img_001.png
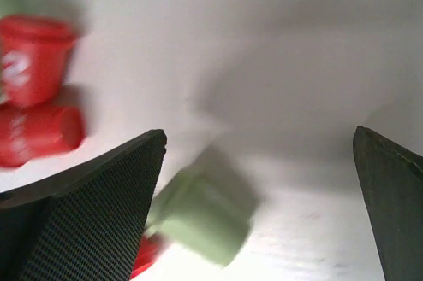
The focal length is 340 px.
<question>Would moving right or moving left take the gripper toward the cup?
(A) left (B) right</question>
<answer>A</answer>
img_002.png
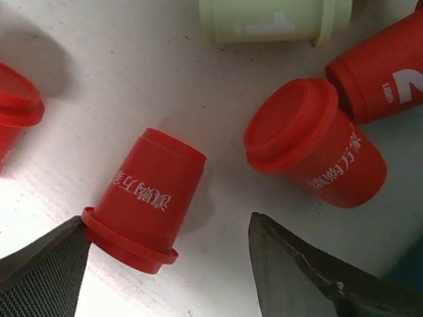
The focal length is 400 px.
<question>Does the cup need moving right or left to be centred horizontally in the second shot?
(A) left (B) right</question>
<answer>B</answer>
